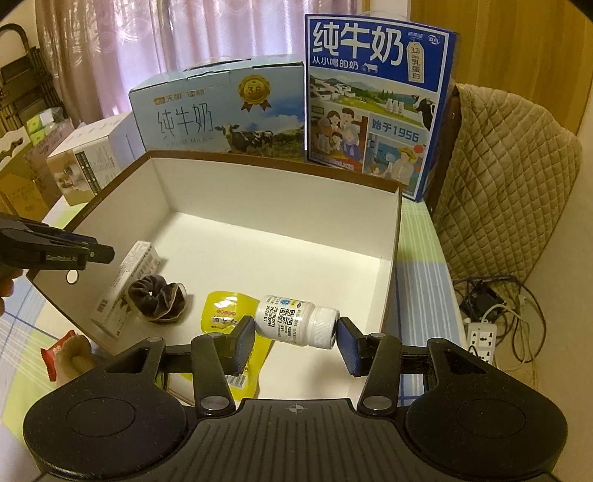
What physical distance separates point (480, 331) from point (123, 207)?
690mm

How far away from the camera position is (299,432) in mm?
48

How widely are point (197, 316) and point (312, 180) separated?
7.76 inches

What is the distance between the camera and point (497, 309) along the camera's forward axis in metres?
0.60

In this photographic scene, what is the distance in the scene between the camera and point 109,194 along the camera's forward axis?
0.948ft

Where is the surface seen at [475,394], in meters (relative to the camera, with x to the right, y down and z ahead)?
(0.045, 0.035, 0.053)

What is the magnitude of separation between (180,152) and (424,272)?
1.145 feet

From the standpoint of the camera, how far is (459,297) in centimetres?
64.1

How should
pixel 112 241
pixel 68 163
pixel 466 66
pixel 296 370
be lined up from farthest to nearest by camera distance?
pixel 68 163, pixel 466 66, pixel 112 241, pixel 296 370

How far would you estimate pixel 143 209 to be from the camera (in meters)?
0.36

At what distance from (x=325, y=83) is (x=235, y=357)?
0.41 m

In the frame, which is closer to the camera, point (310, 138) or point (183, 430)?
point (183, 430)

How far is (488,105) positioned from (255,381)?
21.71 inches

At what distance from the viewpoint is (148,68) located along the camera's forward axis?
1.03 metres

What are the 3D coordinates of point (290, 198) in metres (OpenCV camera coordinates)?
(-0.007, -0.068, 0.317)

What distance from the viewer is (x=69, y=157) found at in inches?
14.69

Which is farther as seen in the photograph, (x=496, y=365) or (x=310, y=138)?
(x=496, y=365)

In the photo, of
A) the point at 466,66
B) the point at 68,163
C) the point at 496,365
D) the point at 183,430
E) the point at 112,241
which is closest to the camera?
the point at 183,430

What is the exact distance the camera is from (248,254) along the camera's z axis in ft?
1.16

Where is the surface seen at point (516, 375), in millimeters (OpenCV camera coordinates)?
(560, 300, 490)

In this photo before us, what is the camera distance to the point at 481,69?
333 mm

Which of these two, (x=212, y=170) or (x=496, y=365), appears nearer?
(x=212, y=170)

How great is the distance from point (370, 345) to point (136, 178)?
0.37m
